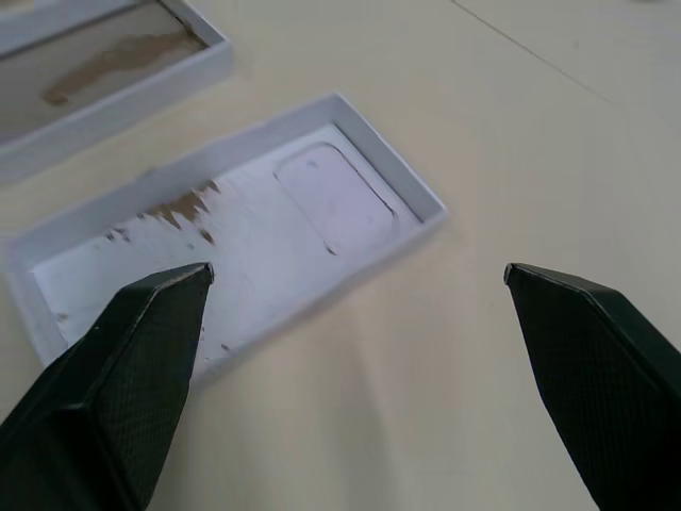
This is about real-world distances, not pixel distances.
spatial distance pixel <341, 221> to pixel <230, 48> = 14.5 cm.
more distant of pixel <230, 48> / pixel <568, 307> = Pixel <230, 48>.
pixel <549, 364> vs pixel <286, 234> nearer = Pixel <549, 364>.
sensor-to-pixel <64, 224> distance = 20.0 cm.
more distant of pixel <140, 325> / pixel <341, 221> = Pixel <341, 221>.
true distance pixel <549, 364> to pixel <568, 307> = 1.4 cm.
